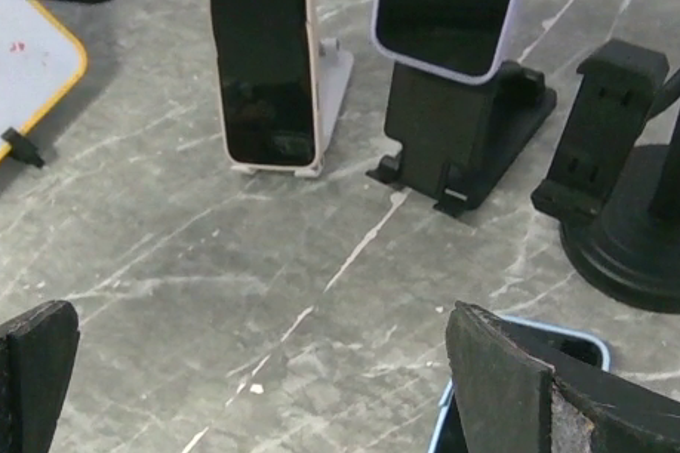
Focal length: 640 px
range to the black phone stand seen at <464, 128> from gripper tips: 10.8 in.
